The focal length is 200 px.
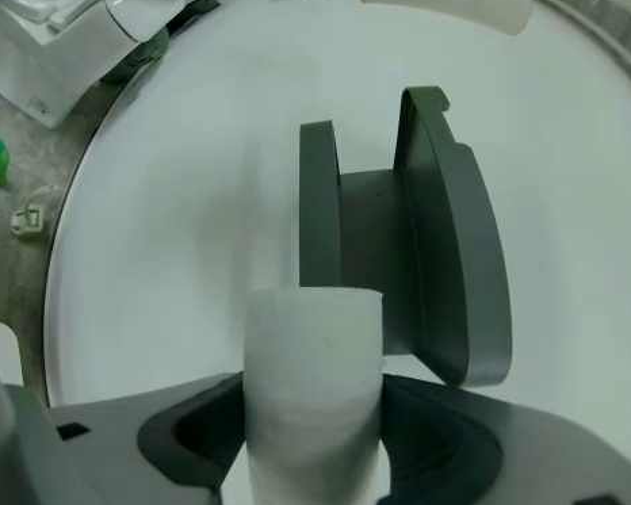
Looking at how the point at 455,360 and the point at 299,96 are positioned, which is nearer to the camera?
the point at 455,360

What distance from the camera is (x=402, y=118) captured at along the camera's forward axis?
129 mm

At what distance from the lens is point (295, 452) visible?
2.15 inches

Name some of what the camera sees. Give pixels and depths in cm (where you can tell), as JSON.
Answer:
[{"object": "holder", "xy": [431, 237]}, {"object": "new roll", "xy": [313, 386], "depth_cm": 6.0}]

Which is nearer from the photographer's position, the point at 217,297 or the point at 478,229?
the point at 478,229

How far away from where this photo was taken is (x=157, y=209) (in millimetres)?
277

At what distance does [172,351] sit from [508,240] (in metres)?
0.378

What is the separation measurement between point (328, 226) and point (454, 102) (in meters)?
0.260

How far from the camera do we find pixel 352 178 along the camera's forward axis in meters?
0.197

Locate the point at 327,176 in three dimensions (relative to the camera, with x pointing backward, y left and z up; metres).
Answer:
(-0.111, -0.006, 0.042)

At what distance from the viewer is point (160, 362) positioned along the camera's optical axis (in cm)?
20.5

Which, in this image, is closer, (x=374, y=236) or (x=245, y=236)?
(x=374, y=236)

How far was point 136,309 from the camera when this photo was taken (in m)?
0.241

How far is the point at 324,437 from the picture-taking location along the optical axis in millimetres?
56

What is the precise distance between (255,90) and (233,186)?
0.662 ft

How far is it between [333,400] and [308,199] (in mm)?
95

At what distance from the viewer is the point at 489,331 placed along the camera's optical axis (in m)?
0.059

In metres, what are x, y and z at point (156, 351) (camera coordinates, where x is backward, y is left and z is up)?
(-0.211, 0.210, -0.124)
